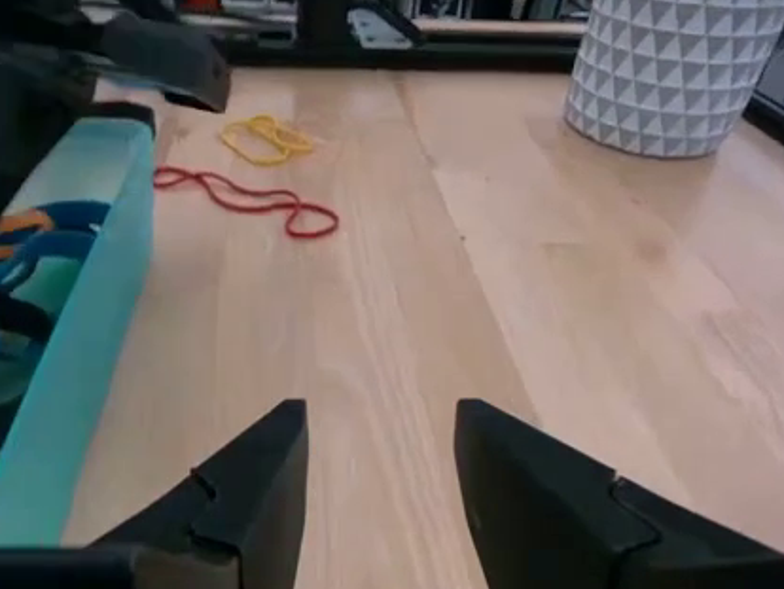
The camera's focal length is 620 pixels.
How far from the tips of my gripper is the white planter, in centimetres?

~43.4 centimeters

